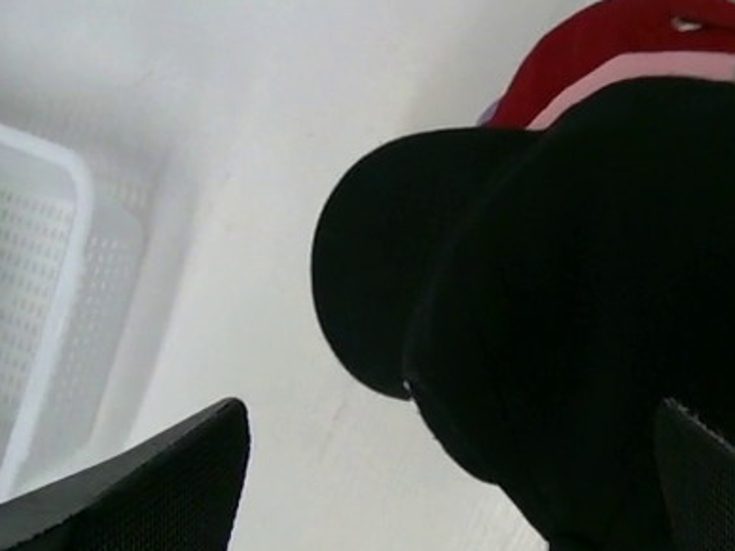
For this image, determine the depth of the spot at [116, 534]. Answer in a sentence. From the viewpoint of this photo, the spot at [116, 534] is 9.4 centimetres away.
What's the depth of the black cap at [679, 317] in this frame? Answer in a sentence. The camera sees the black cap at [679, 317] at a depth of 20.3 centimetres.
Locate the tray and estimate the distance from the camera (cm). [6, 269], 66.3 centimetres
How far away does the red cap at [641, 29] sit from the point where this was shot? Answer in a sentence. Relative to the camera, the red cap at [641, 29] sits at a depth of 25.2 centimetres.
